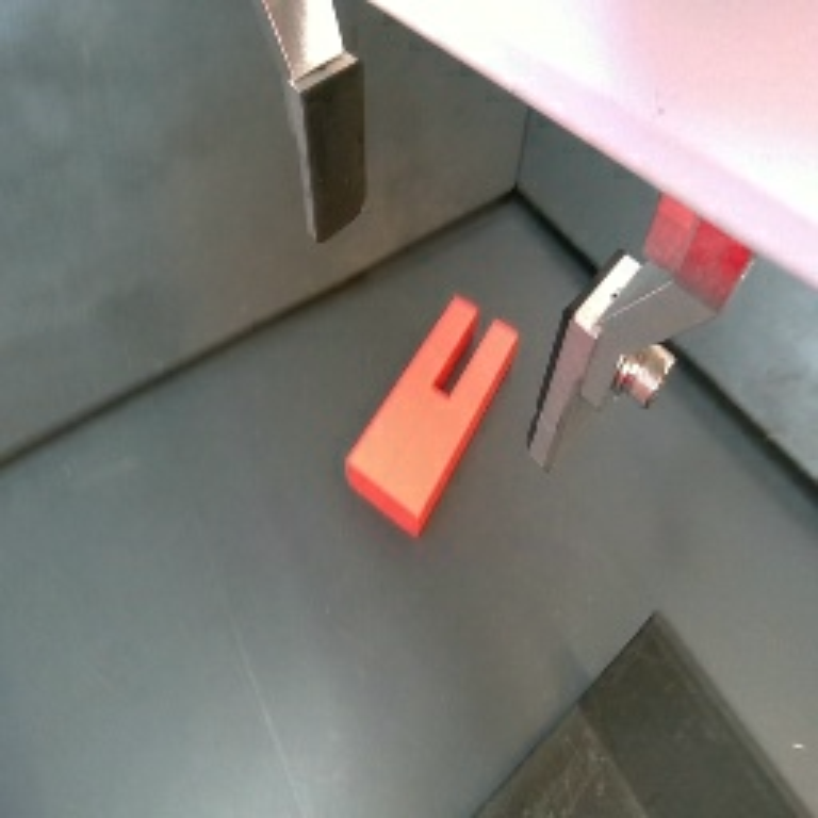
Operator: With the gripper opened to 2 cm, will the block @ column 413, row 445 fit between the fingers?
Robot: no
Operator: Tell me how long the block @ column 413, row 445 is, end to end. Report lengths in cm.
Robot: Around 10.2 cm long.
